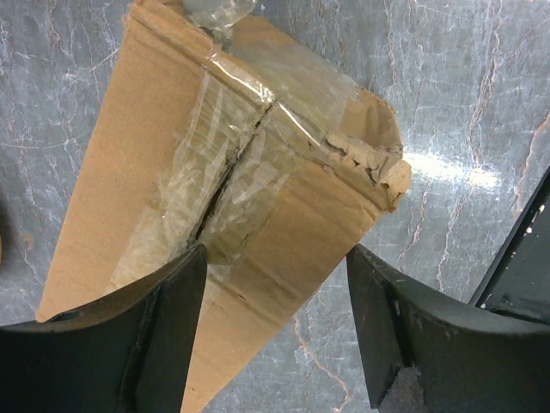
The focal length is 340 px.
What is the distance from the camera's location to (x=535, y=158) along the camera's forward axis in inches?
9.09

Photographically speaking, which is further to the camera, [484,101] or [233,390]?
[233,390]

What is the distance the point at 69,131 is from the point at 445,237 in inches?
13.07

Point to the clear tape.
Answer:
[259, 103]

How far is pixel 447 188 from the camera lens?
0.824ft

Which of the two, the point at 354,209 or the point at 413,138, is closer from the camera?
the point at 354,209

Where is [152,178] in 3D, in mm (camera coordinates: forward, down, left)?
(142, -12, 54)

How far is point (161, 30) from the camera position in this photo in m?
0.117

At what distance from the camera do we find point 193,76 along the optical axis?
0.122 meters

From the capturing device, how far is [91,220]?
158 mm

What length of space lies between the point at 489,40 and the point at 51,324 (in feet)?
0.855

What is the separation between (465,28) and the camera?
0.685ft

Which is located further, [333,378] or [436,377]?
[333,378]

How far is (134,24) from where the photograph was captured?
0.390 feet

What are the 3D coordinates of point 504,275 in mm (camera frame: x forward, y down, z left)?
(269, 55, -181)

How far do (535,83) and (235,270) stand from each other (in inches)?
8.74

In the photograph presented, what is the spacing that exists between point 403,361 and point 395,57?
203 mm

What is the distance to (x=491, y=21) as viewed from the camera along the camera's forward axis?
20.5 centimetres
